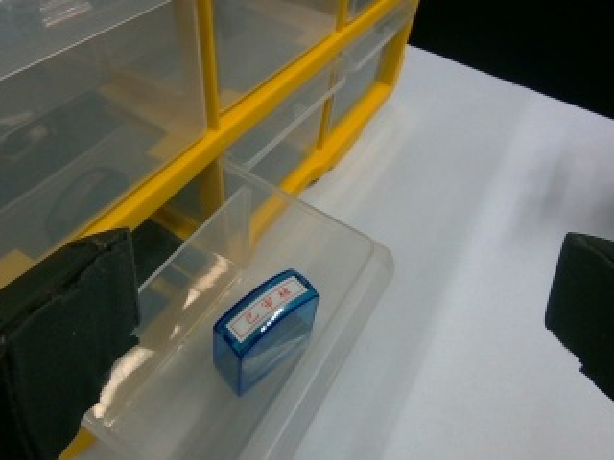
Q: Depth comparison between the point at [48, 286] and the point at [440, 146]: which is farther?
A: the point at [440, 146]
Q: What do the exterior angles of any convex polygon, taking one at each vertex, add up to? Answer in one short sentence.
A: They always add up to 360 degrees.
Q: Work out which of the point at [319, 230] and the box seen at [336, 345] is closer to the camera.
A: the box seen at [336, 345]
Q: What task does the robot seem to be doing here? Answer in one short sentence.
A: It seems to be picking up a small blue object from an open clear drawer, or putting it in there.
Q: Find the depth of the point at [609, 104].
A: around 542mm
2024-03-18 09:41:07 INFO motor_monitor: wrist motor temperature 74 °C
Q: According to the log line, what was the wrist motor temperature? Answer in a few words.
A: 74 °C
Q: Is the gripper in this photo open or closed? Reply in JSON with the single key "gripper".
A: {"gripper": "open"}
Q: Which would the camera see as farther away: the white label seen at [267, 309] or the point at [91, 372]?
A: the white label seen at [267, 309]
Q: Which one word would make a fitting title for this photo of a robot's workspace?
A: Drawer
